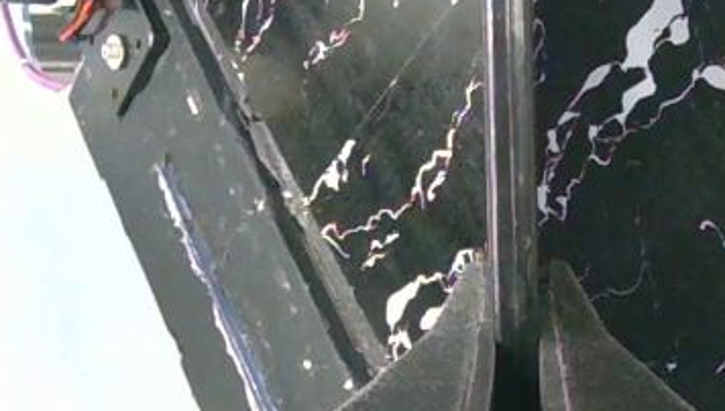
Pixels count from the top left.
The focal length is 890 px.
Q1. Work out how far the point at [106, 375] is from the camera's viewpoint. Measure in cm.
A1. The depth is 58.0 cm.

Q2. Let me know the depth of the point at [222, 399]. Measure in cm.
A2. Roughly 47.4 cm from the viewpoint.

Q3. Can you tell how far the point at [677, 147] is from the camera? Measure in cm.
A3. Depth: 25.3 cm.

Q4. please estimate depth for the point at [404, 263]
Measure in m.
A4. The point at [404, 263] sits about 0.357 m away.

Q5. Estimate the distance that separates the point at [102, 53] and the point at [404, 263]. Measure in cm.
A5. 26.2 cm or so.

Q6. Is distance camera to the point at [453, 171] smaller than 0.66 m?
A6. Yes.

